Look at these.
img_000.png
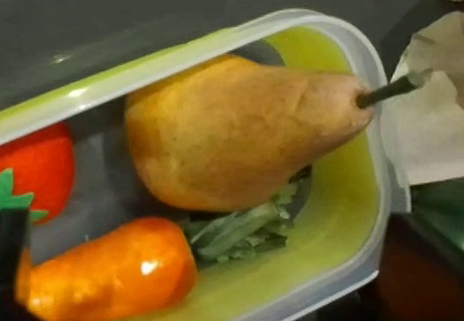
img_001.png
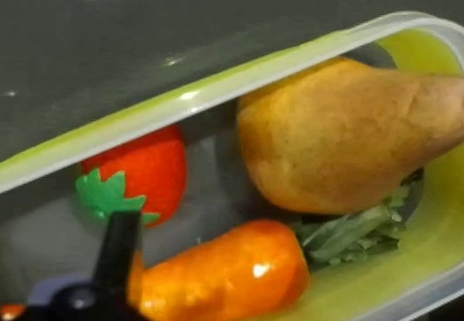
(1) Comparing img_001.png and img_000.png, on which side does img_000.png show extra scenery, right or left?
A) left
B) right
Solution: B
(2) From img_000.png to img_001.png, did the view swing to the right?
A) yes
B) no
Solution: B
